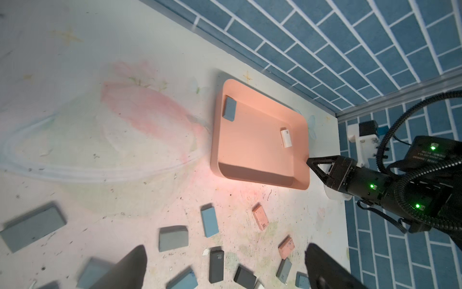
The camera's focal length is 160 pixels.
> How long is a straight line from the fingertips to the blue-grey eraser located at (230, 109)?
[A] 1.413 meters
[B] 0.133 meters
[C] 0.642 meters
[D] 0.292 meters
D
